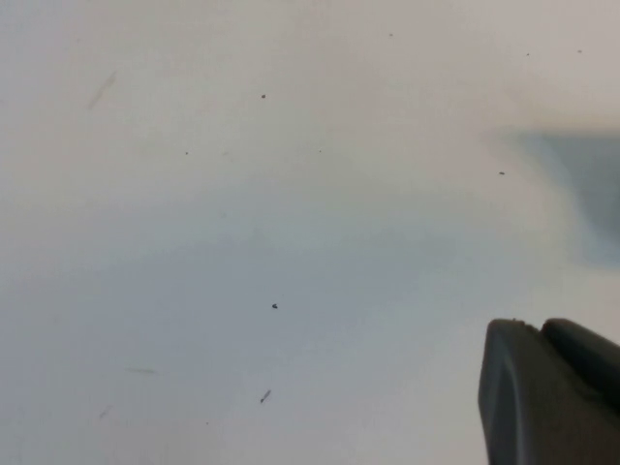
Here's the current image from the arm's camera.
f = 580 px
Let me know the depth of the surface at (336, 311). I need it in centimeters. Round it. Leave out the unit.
31

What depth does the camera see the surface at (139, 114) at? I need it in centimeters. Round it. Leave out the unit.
48

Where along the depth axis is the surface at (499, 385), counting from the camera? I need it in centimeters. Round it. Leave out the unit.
10

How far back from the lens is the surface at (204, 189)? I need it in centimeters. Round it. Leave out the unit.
40

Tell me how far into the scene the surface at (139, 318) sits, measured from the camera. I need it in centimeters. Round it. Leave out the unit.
32

